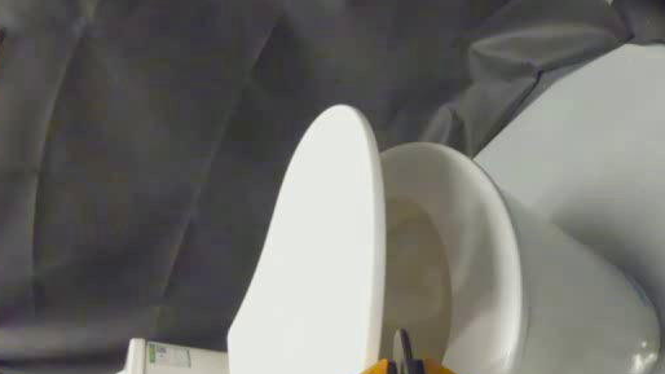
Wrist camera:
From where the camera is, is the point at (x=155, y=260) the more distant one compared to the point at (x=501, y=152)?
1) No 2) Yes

2) Yes

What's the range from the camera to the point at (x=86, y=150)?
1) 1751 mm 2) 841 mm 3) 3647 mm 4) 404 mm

2) 841 mm

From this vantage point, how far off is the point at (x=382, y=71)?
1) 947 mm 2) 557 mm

1) 947 mm

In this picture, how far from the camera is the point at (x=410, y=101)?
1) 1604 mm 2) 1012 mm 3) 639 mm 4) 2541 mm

2) 1012 mm

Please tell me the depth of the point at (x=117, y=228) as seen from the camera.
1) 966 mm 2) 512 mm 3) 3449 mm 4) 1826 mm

1) 966 mm

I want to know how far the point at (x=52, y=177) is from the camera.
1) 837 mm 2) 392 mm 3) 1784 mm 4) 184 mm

1) 837 mm

